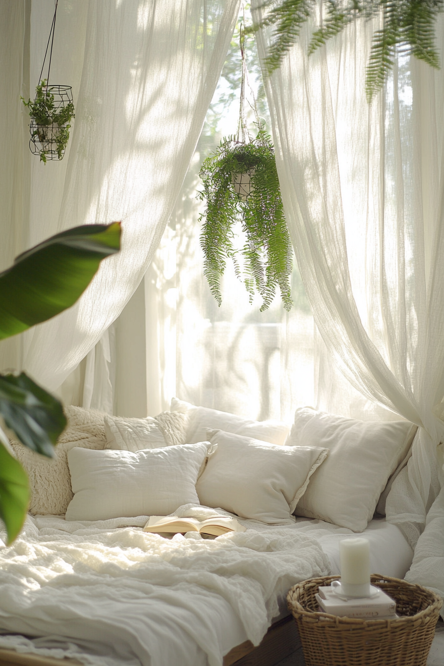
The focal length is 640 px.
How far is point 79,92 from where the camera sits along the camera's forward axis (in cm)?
283

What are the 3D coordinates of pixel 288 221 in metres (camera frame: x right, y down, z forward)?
(0.27, -0.45, 2.55)

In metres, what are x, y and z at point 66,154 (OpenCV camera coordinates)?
(-0.75, -0.86, 3.07)

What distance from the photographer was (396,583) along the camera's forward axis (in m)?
2.01

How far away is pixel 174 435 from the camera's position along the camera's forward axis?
3014 millimetres

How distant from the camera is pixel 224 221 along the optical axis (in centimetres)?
278

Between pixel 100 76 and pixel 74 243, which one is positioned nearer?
pixel 74 243

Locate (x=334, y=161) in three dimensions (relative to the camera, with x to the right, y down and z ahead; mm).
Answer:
(435, -665, 2471)

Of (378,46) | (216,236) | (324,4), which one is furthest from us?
(216,236)

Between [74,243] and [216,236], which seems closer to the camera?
[74,243]

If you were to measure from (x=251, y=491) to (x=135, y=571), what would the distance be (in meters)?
0.83

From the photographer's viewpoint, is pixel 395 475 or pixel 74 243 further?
pixel 395 475

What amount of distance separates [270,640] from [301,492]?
0.74 metres

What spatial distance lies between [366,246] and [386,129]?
46 centimetres

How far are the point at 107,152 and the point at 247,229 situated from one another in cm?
67

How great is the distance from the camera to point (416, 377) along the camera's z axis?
245cm

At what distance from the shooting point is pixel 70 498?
2.73m

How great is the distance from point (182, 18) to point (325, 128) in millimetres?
761

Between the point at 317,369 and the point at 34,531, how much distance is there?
1418 mm

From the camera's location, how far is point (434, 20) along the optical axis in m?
1.01

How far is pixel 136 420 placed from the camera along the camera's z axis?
303 centimetres

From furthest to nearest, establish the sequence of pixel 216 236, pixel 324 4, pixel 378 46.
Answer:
pixel 216 236
pixel 324 4
pixel 378 46

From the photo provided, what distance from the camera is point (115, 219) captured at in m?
2.60
